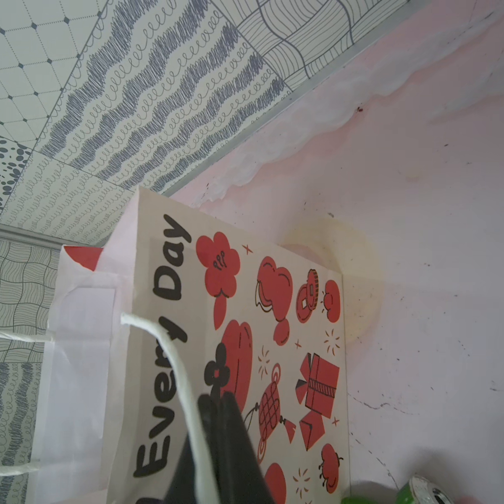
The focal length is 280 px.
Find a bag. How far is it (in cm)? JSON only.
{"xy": [246, 305], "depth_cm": 19.7}
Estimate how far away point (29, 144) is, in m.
0.54
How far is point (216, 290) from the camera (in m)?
0.18
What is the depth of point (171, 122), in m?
0.51
